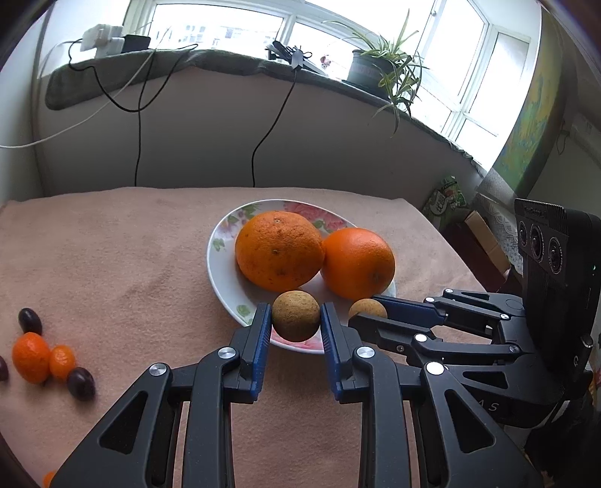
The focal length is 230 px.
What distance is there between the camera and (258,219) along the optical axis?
183 millimetres

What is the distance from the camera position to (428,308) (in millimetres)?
137

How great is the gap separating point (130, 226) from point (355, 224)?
0.976 ft

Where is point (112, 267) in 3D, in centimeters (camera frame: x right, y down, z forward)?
(-16.9, 1.6, 16.3)

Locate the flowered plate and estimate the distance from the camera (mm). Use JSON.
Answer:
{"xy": [222, 240], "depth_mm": 195}

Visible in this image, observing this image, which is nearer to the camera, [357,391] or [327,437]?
[357,391]

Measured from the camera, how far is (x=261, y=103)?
1.158ft

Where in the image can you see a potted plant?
(379, 68)

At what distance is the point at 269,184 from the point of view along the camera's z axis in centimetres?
48.3

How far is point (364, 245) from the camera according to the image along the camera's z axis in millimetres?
176

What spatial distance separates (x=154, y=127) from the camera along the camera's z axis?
0.300 meters

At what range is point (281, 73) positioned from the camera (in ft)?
1.060

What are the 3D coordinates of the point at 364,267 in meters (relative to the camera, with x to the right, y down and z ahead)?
(0.052, 0.014, 0.170)

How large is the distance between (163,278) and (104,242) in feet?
0.286

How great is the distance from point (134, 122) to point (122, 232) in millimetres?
234

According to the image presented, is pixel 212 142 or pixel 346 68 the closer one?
pixel 212 142

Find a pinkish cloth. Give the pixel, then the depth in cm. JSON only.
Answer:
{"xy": [113, 244], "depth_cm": 17.8}

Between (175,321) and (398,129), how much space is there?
2.022 ft

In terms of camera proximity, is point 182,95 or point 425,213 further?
point 425,213

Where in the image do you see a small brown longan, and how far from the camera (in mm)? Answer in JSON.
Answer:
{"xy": [296, 316], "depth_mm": 109}

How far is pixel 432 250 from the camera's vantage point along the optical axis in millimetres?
358
